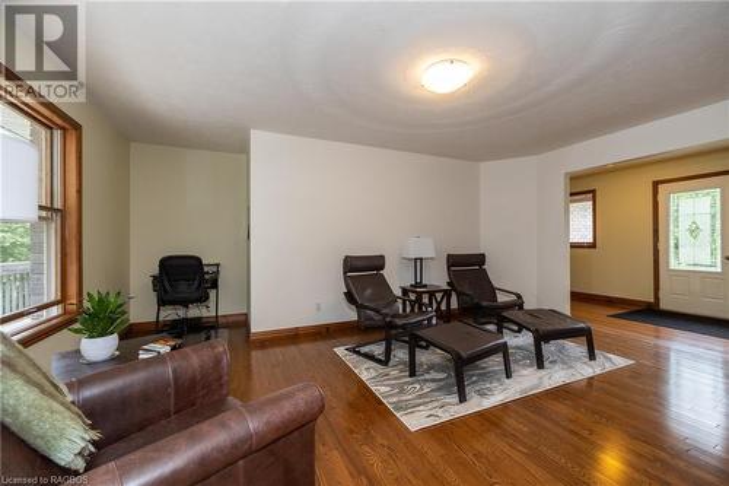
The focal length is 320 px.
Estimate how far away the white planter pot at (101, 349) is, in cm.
176.0
